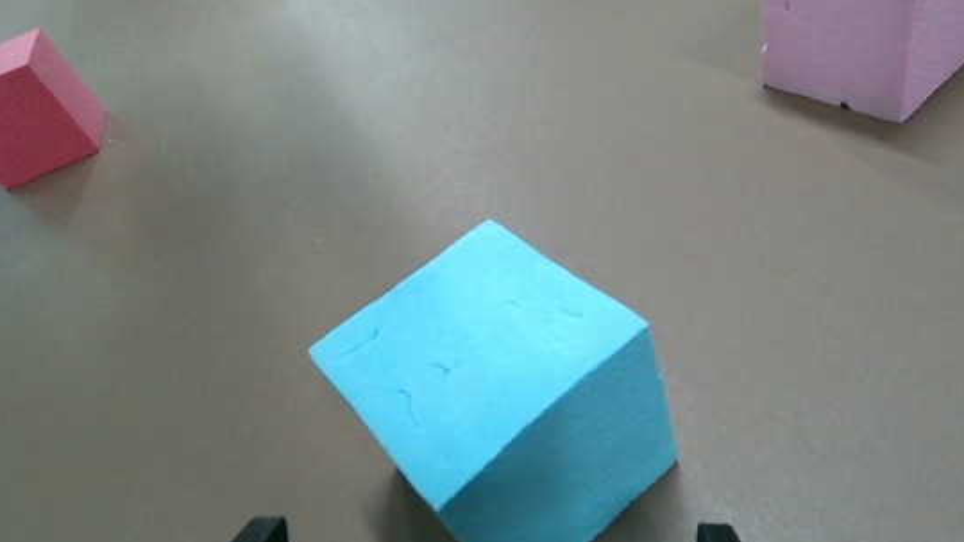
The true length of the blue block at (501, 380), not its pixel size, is 8.0 centimeters.
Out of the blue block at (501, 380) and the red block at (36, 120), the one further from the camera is the red block.
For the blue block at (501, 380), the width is 5.7 centimeters.
